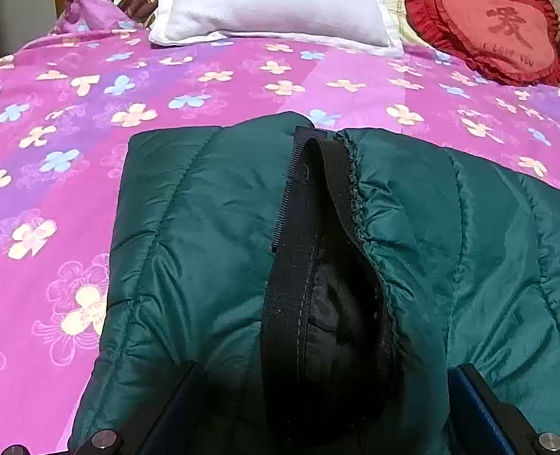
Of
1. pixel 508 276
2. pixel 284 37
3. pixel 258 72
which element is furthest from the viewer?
pixel 284 37

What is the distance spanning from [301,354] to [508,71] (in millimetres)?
835

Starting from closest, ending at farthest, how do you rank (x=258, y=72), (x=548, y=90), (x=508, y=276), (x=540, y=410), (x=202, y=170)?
1. (x=540, y=410)
2. (x=508, y=276)
3. (x=202, y=170)
4. (x=258, y=72)
5. (x=548, y=90)

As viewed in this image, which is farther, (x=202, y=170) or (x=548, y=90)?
(x=548, y=90)

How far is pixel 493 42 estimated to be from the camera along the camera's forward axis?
0.620m

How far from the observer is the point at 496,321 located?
0.106 meters

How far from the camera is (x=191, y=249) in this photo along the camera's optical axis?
123 millimetres

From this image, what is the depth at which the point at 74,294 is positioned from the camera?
169 mm

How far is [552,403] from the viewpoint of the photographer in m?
0.084

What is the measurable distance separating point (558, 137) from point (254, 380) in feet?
1.750

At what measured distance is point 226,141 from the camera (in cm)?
16.2

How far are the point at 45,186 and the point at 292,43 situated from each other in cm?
41.0

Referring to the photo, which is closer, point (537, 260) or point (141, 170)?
point (537, 260)

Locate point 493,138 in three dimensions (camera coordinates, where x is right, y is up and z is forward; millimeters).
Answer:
(231, 108, 335)

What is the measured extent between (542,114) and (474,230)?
0.519 metres

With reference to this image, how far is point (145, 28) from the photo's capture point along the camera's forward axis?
1.945 ft

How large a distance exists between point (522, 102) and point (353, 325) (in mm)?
589

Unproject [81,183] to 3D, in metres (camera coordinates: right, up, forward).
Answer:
(-0.149, 0.037, 0.236)

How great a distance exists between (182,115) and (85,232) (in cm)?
15.0

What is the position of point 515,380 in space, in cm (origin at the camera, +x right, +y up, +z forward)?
(8.0, -5.0, 9.3)

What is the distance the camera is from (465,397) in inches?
3.19

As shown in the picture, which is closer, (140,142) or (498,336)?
(498,336)

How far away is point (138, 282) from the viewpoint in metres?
0.118
